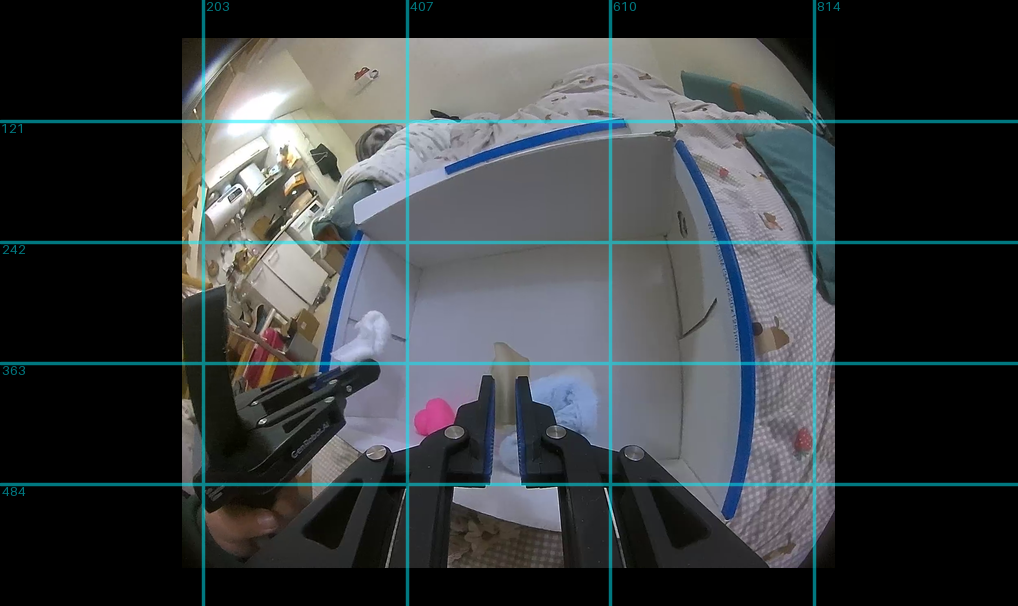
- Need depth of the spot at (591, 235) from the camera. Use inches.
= 9.3
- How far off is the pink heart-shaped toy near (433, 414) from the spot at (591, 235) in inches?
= 9.3
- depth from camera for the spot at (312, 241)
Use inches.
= 80.2
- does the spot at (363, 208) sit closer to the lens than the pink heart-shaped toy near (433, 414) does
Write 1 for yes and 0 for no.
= 0
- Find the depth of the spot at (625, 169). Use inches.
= 6.0
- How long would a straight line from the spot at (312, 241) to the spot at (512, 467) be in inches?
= 118.2
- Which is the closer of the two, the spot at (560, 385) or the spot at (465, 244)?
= spot at (560, 385)
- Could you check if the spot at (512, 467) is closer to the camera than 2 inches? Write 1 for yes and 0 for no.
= 0
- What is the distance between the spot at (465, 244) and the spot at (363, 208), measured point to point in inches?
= 5.7
